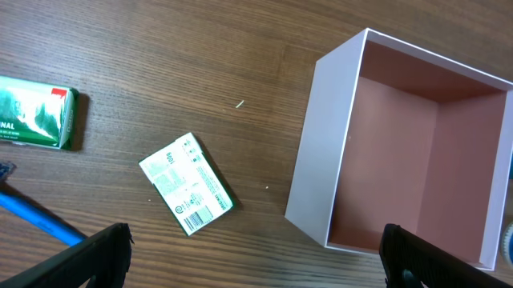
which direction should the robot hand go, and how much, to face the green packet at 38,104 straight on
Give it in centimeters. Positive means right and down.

[-18.6, -0.6]

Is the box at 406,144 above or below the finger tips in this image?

above

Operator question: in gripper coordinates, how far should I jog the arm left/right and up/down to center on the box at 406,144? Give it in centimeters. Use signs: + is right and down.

[19.7, 7.7]

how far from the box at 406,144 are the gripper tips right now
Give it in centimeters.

31.6

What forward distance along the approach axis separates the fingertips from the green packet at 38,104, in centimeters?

14.1

